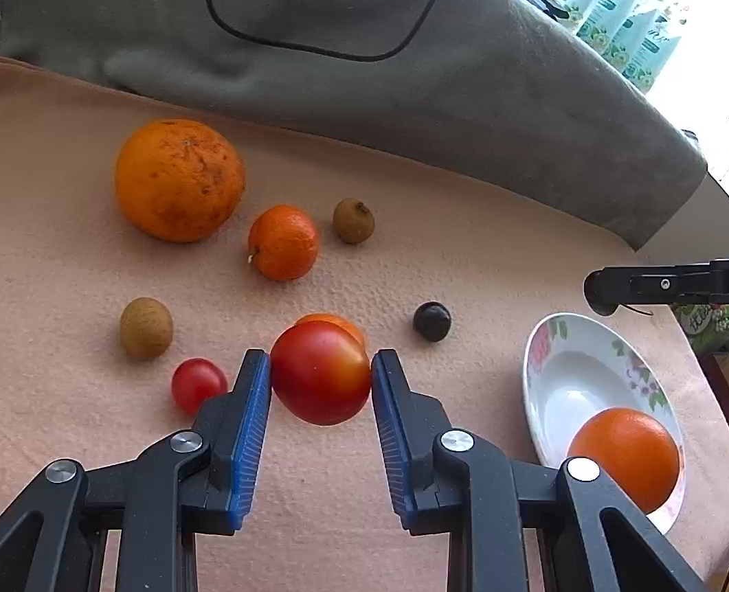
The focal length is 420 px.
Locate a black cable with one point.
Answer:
[266, 42]

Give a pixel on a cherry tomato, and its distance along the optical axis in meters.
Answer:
(198,382), 0.159 meters

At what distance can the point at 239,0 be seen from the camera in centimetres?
22.2

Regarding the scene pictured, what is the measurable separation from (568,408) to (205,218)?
26.3cm

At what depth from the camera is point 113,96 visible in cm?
24.6

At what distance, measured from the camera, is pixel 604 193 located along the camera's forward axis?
1.476 feet

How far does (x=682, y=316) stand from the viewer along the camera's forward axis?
0.77 meters

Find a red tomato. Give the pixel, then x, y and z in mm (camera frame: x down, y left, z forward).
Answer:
(321,372), at (22, 12, 117)

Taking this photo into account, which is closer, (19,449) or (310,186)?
(19,449)

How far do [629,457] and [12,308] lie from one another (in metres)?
0.32

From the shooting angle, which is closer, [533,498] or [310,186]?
[533,498]

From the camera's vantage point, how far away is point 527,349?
0.24 m

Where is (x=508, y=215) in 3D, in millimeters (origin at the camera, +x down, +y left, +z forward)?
(-77, -145, 402)

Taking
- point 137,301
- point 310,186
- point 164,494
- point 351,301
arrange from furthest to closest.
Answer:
point 310,186, point 351,301, point 137,301, point 164,494

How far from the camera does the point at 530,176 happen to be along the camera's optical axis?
40.5 centimetres

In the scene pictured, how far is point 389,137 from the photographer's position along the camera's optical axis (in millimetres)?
323

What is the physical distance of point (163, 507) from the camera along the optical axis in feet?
0.20

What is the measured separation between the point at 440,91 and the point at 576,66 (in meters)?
0.14

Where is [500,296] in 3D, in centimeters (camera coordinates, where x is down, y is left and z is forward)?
(0.2, -10.7, 32.1)

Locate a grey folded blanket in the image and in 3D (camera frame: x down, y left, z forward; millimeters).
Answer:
(330, 3), at (-199, 19, 238)

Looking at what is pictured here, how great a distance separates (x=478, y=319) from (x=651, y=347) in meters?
0.26
